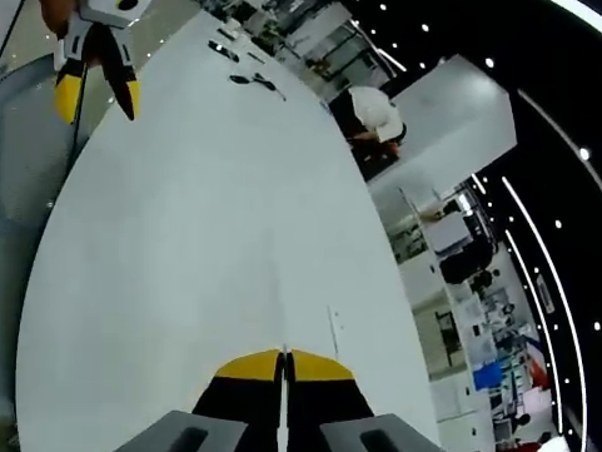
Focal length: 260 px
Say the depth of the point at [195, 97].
Estimated at 613 mm.

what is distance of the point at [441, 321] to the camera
4409 mm from the camera.

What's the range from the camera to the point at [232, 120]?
It's 695 mm away.

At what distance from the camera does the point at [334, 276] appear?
The point at [334, 276] sits about 690 mm away.

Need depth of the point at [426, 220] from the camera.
It's roughly 2683 mm from the lens.

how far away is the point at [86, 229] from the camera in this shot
Somewhere near 267 mm.

